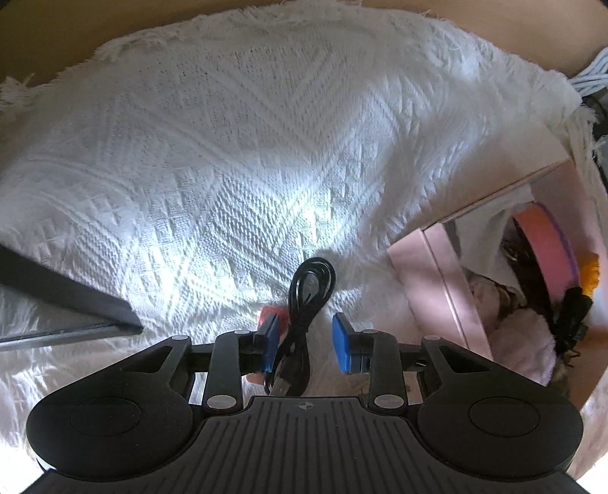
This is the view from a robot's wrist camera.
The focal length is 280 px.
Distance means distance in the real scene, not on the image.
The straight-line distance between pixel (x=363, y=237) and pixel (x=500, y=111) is 19 centimetres.
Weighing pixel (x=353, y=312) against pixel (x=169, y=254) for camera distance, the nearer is pixel (x=169, y=254).
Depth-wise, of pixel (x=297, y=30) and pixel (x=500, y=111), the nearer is pixel (x=297, y=30).
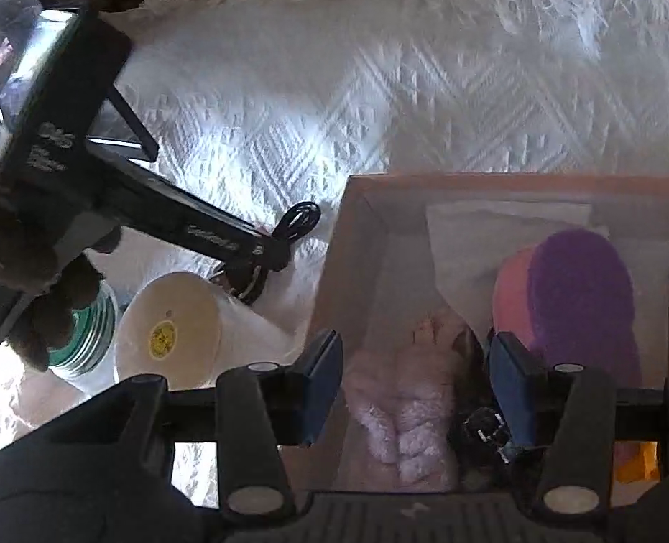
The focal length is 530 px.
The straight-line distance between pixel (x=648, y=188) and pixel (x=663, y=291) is 6 centimetres.
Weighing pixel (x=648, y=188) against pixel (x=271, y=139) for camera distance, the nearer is pixel (x=648, y=188).
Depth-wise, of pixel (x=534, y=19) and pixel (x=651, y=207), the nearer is pixel (x=651, y=207).
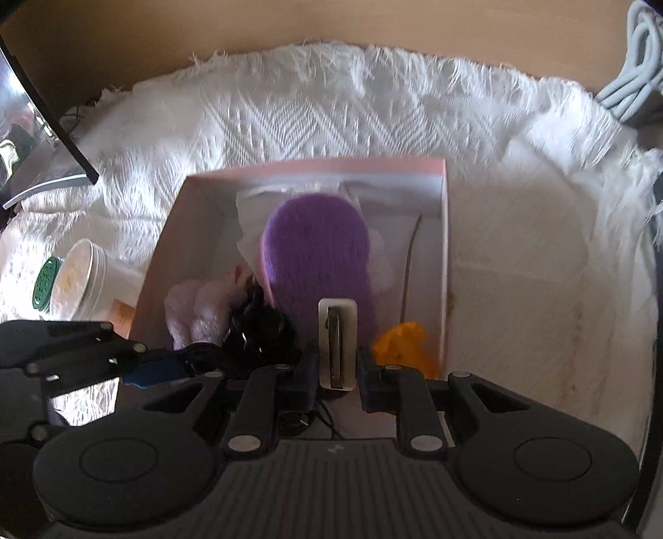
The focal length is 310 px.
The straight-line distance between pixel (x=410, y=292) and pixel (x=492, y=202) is 10 centimetres.
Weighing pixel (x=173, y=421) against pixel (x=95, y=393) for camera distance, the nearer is pixel (x=173, y=421).
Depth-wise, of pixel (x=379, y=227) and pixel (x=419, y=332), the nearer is pixel (x=419, y=332).
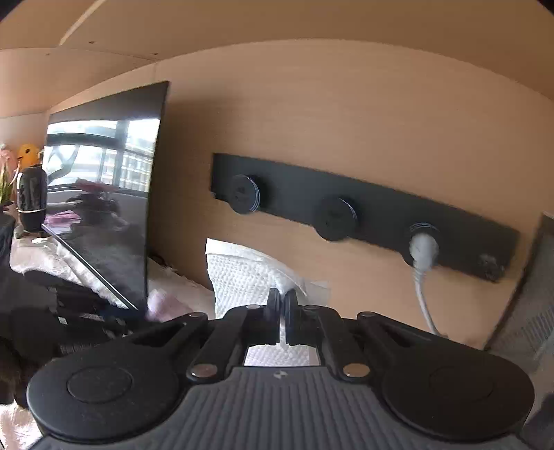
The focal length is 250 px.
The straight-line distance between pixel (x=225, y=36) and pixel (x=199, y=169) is 26 centimetres.
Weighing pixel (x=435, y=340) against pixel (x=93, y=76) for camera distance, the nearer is pixel (x=435, y=340).
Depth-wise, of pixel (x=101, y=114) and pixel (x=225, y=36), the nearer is pixel (x=225, y=36).
